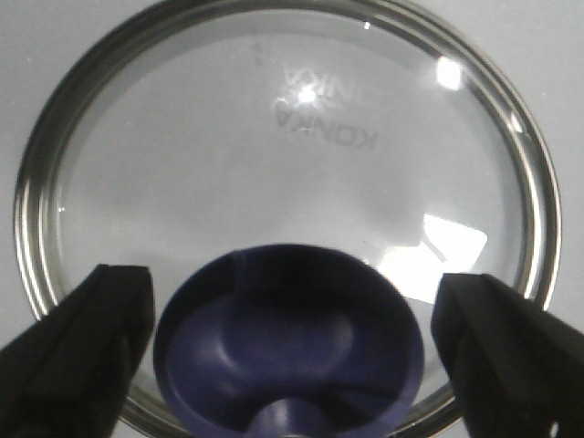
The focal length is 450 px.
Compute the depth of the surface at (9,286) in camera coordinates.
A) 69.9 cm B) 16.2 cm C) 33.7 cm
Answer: B) 16.2 cm
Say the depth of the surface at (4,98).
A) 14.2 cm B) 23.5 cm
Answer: A) 14.2 cm
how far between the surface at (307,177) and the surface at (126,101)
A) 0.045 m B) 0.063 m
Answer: B) 0.063 m
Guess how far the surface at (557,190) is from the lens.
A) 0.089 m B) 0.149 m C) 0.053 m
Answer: B) 0.149 m
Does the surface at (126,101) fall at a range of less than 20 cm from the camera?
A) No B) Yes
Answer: B) Yes
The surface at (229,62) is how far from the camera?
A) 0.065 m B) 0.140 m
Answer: B) 0.140 m
